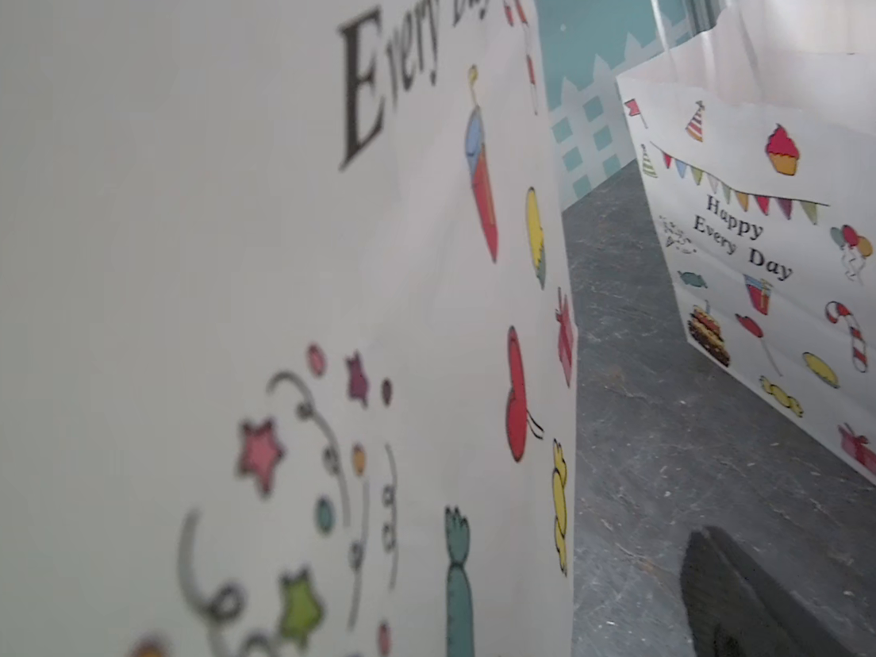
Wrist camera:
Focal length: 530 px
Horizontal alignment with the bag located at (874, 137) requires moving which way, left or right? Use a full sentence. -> From the hand's current position, the bag located at (874, 137) is to the right.
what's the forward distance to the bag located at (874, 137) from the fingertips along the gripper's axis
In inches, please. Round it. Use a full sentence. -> The axial distance from the jaws to the bag located at (874, 137) is 7 inches.
